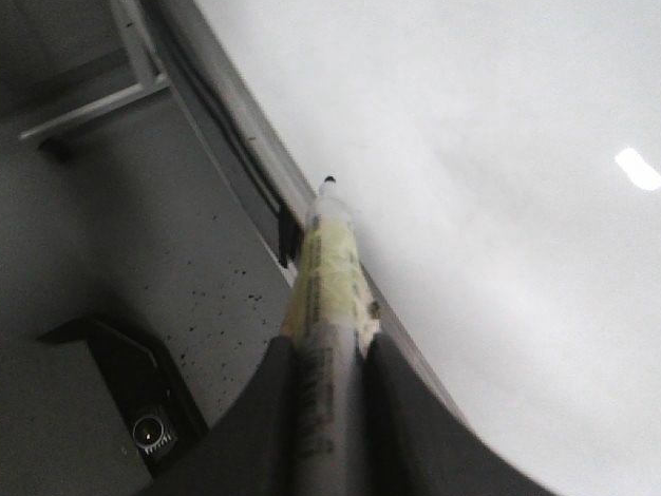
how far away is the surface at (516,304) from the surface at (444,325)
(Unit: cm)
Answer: 4.0 cm
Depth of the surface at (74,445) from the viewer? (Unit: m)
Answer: 0.682 m
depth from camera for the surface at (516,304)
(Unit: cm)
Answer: 24.3 cm
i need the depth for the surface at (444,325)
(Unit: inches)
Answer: 10.5 in
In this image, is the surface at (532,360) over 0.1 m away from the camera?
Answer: yes
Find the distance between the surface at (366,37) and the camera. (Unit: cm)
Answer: 26.2 cm
